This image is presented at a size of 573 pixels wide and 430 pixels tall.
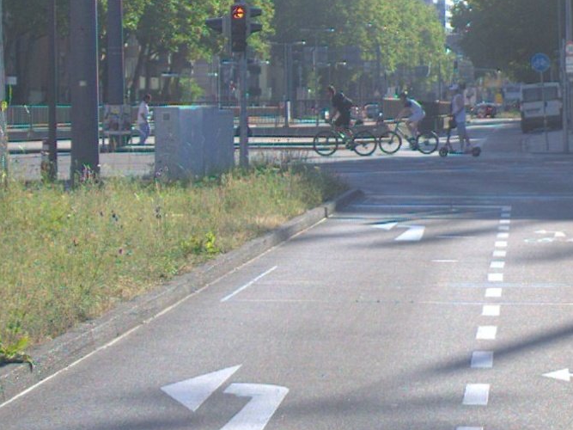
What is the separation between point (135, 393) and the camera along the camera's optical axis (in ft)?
49.4

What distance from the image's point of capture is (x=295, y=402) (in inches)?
578

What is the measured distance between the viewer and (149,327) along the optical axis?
18.7 meters

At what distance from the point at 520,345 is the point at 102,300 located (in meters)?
2.70

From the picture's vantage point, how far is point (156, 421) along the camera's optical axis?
1380cm

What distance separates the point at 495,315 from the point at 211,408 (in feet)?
20.3

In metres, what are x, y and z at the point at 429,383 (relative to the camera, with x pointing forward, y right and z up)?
(15.74, 0.76, -0.89)

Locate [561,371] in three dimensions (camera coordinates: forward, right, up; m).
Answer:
(16.44, 1.53, -0.87)

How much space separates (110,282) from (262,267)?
5.08 meters

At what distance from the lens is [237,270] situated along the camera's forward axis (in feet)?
78.6

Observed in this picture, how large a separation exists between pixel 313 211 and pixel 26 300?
50.0ft

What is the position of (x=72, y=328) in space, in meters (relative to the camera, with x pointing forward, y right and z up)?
(17.31, -1.25, -0.66)

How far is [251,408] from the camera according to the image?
14530 millimetres

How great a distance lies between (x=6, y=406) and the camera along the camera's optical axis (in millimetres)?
13972

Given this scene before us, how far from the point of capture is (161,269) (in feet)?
75.2

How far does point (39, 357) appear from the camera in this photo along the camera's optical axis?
1546cm

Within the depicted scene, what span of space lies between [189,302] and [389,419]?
274 inches

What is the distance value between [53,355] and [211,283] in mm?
6449
